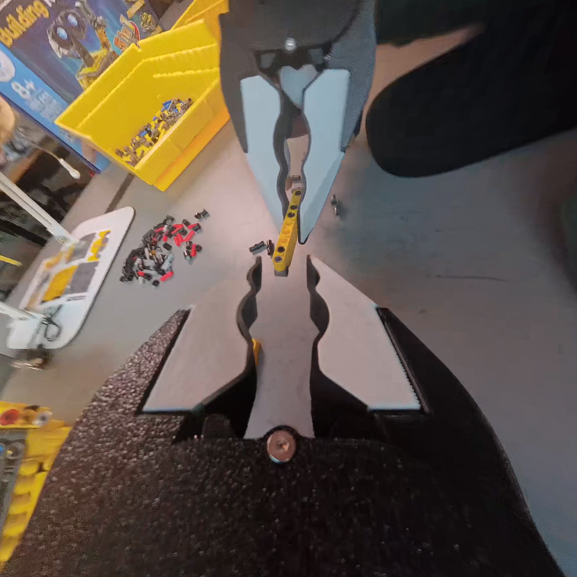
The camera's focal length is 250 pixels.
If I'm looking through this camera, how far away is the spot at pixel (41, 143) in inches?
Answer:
roughly 51.9in
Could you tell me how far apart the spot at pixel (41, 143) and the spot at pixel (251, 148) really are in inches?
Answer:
roughly 72.5in
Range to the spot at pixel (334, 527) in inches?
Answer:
roughly 1.7in
